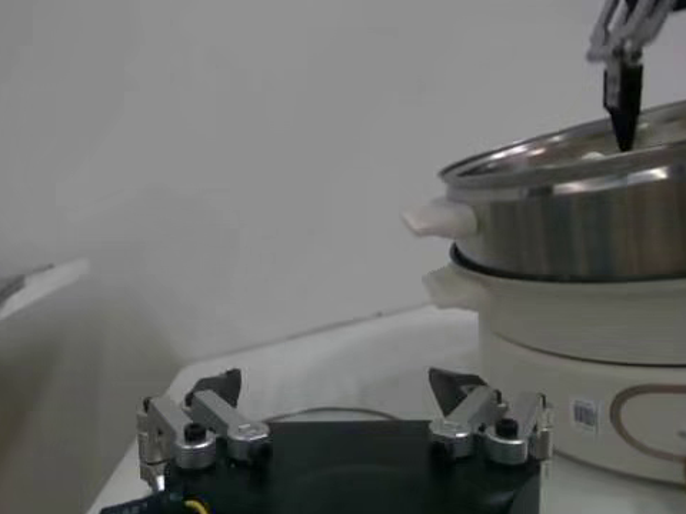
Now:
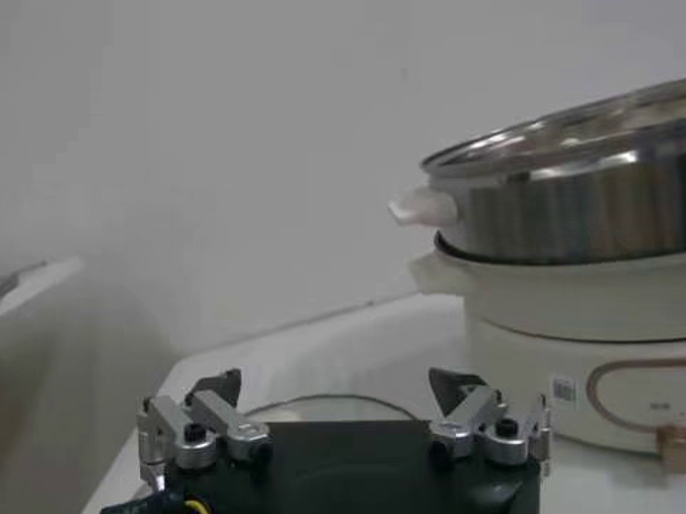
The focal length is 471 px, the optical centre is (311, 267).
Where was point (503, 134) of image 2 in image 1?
[524, 146]
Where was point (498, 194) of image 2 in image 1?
[518, 208]
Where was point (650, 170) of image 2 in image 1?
[682, 187]
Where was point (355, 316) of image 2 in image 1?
[363, 327]
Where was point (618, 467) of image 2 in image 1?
[640, 496]
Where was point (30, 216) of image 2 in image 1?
[39, 217]
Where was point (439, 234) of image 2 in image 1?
[455, 247]
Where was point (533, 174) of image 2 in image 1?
[557, 188]
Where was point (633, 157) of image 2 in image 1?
[664, 174]
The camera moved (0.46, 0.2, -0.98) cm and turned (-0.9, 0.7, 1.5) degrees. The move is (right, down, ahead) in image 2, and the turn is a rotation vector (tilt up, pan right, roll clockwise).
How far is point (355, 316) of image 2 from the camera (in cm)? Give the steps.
Match in image 1: (363, 327)
Lens distortion: small
Without the rotation = (363, 327) rotated by (0.9, -0.7, -1.5) degrees = (359, 318)
Parallax in x = 359 - 355 = 4 px, too small to triangulate
Depth ≈ 71.2 cm
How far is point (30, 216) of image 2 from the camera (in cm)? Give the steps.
Match in image 1: (39, 217)
Lens distortion: small
Without the rotation = (39, 217) rotated by (0.9, -0.7, -1.5) degrees = (29, 216)
Parallax in x = 29 - 30 = -1 px, too small to triangulate
Depth ≈ 69.9 cm
